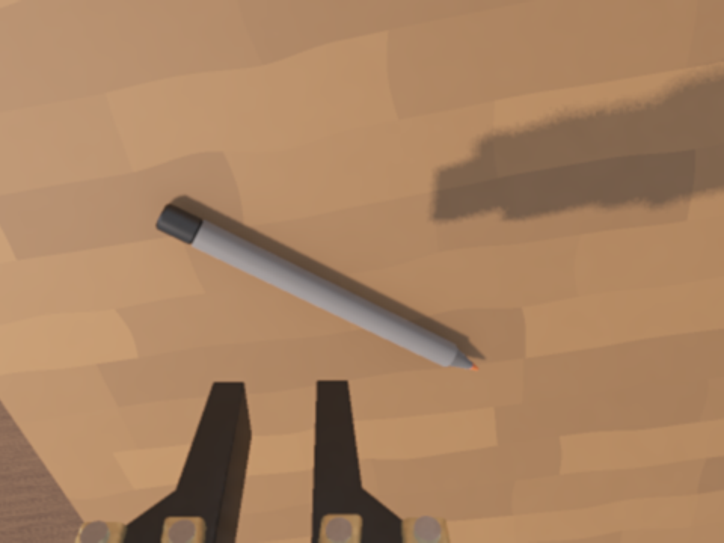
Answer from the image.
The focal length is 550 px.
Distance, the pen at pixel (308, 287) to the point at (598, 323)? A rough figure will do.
approx. 12 centimeters
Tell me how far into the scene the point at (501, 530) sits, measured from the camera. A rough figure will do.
approx. 30 centimeters
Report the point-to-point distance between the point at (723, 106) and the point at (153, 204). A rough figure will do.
approx. 19 centimeters
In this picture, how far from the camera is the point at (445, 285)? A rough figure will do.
approx. 22 centimeters
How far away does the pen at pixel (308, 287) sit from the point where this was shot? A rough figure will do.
approx. 20 centimeters
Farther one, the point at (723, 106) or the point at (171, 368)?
the point at (171, 368)
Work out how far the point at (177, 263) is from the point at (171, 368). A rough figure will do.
approx. 5 centimeters
